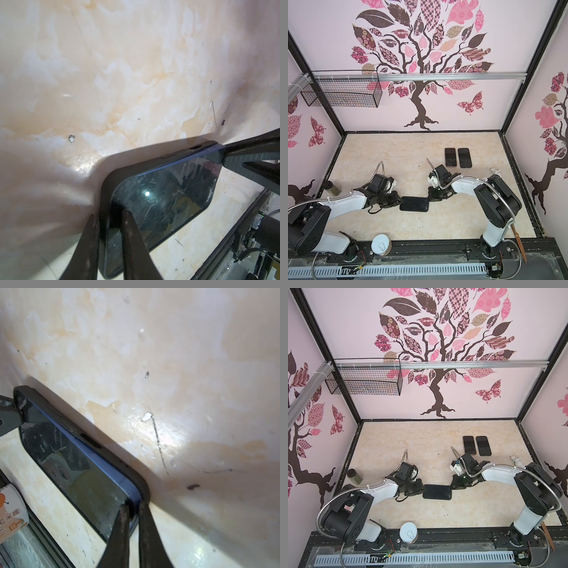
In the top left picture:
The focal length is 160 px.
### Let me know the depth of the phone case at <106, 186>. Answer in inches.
Maybe 3.6 inches.

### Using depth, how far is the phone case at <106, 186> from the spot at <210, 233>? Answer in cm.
Approximately 23.5 centimeters.

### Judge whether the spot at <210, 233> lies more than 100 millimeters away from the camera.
Yes.

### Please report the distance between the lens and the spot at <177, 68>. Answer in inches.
It's roughly 4.7 inches from the lens.

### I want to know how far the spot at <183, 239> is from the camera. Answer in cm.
The camera is 19.8 centimeters from the spot at <183, 239>.

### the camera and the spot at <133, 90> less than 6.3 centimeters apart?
No.

